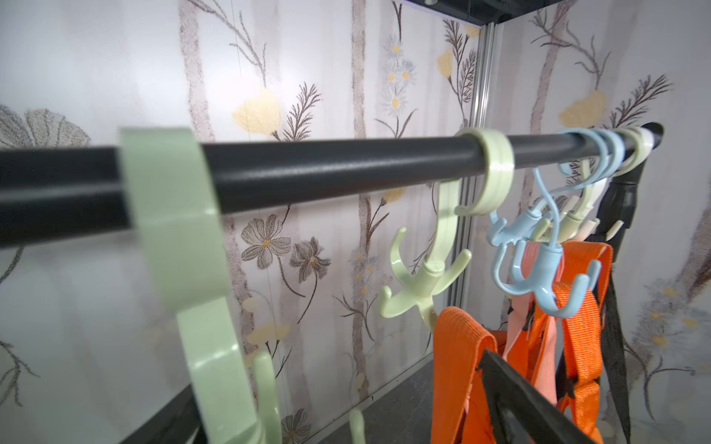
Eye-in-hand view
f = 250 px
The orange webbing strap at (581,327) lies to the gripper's right.
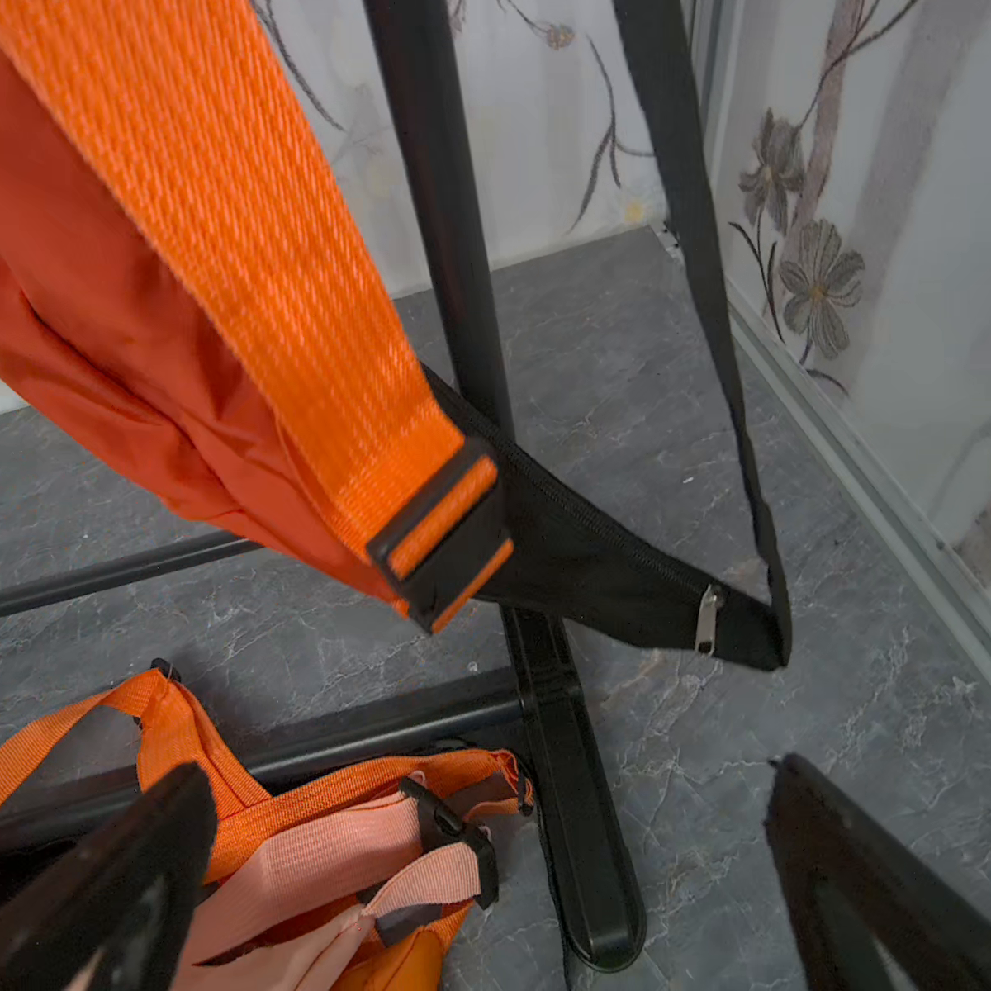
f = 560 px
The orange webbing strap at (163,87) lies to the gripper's left.
